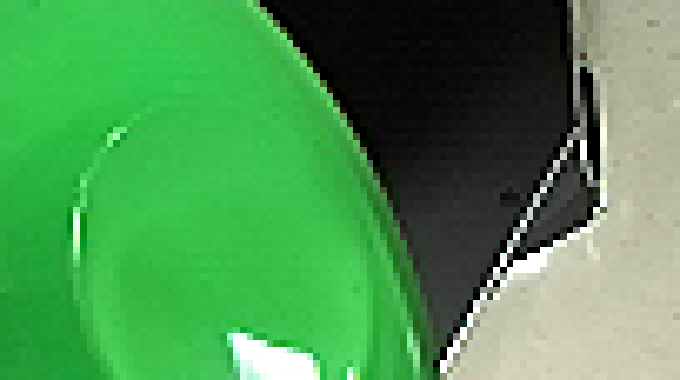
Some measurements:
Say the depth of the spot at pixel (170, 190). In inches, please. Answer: Around 6.9 inches.
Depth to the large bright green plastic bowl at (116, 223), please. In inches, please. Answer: About 7.1 inches from the camera.
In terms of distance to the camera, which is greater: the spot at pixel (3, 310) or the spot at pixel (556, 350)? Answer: The more distant is the spot at pixel (556, 350).
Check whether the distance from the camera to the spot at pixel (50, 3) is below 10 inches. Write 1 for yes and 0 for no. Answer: 1
